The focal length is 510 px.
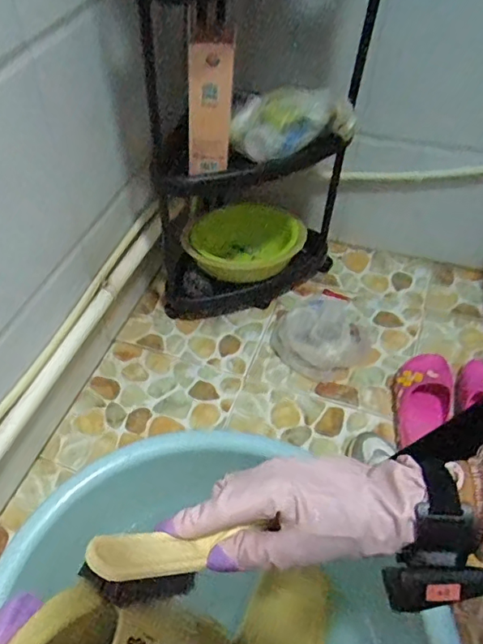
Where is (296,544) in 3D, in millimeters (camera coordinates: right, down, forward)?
(36, 151, 343)

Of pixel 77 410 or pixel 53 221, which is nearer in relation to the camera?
pixel 53 221

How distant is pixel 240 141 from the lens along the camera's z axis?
2.784 ft

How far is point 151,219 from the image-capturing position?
0.92 metres

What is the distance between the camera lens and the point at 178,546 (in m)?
0.35

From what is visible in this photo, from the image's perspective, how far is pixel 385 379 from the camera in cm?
101.0

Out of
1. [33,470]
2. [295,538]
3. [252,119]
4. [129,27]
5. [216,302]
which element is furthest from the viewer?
[216,302]

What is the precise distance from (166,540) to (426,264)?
968 millimetres

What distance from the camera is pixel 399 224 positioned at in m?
1.14

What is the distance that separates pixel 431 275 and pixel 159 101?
2.246ft

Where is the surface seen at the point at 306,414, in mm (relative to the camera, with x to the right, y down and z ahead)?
(117, 170, 949)

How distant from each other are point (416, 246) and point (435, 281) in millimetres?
86

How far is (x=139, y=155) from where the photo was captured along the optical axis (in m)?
0.83

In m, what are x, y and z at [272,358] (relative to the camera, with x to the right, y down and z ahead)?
(0.060, 0.076, 1.046)

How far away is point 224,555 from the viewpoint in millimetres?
351

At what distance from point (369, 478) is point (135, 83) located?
0.62m

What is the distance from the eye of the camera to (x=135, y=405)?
0.97m

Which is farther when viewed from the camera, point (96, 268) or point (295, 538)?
point (96, 268)

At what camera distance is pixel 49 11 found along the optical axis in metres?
0.62

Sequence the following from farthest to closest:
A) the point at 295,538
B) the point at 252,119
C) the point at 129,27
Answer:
1. the point at 252,119
2. the point at 129,27
3. the point at 295,538

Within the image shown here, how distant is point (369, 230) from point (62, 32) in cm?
73.9

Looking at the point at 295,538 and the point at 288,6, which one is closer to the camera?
the point at 295,538

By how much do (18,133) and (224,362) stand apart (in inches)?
22.06
